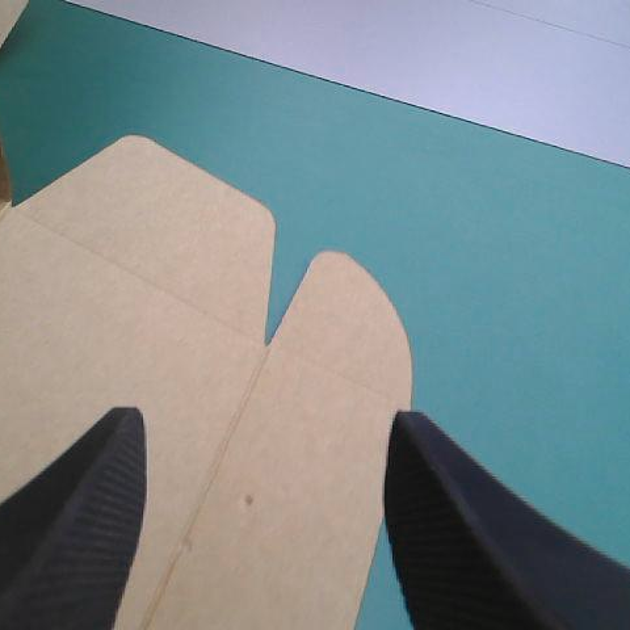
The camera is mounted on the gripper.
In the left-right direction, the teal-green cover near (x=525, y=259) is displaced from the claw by twenty centimetres to the right.
